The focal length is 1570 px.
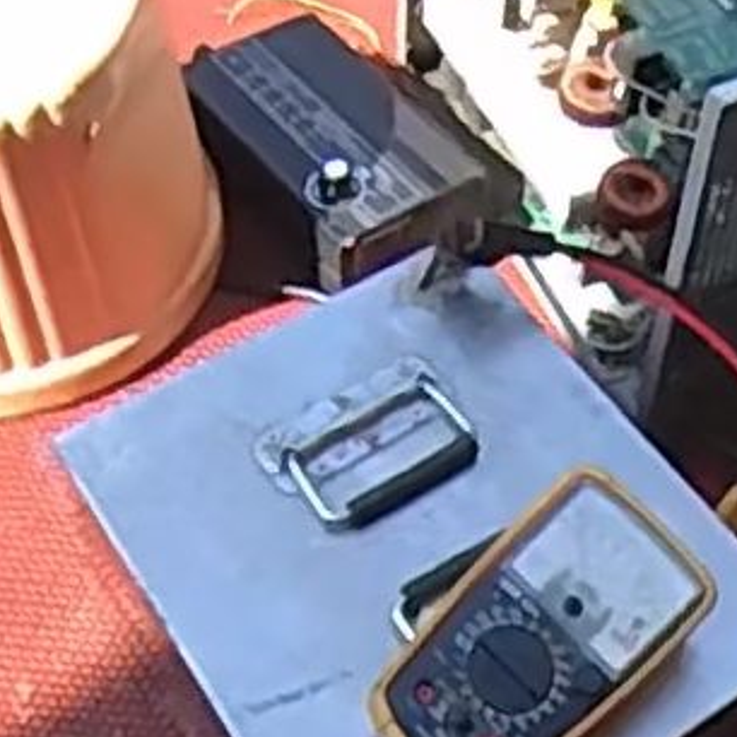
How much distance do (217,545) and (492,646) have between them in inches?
6.37

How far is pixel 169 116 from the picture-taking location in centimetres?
99.2

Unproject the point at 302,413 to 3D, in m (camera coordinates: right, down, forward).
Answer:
(-0.035, 0.023, 0.850)

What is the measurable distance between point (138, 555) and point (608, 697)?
0.802ft

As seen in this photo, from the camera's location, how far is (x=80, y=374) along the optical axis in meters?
1.04

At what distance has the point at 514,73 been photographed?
3.445ft

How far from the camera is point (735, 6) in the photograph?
831 mm

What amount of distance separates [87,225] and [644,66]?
346 millimetres

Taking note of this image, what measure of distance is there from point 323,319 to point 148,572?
0.17 metres

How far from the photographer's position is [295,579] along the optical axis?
798 millimetres

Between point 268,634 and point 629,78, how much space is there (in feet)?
1.27

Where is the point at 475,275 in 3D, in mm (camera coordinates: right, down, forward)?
(62, -54, 910)

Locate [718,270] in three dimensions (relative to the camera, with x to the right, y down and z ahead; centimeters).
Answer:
(20.6, -5.7, 91.3)

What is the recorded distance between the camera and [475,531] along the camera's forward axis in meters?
0.81

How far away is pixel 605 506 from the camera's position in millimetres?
756

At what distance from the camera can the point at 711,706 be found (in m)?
0.75

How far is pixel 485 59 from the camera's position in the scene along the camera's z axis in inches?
42.29

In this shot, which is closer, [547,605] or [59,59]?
[547,605]

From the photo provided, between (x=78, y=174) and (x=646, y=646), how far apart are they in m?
0.42

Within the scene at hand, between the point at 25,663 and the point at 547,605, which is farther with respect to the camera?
the point at 25,663
